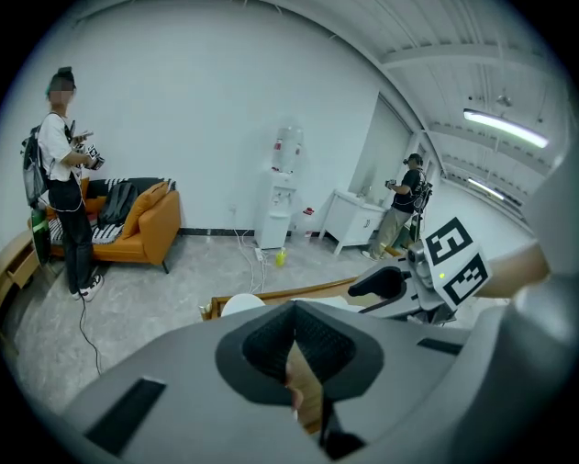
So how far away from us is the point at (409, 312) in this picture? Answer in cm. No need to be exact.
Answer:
12 cm
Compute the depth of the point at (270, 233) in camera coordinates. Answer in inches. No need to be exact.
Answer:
59 in
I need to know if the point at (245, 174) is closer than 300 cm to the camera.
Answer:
Yes
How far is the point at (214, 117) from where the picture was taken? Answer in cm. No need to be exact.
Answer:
96 cm
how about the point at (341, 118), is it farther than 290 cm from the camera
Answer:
No
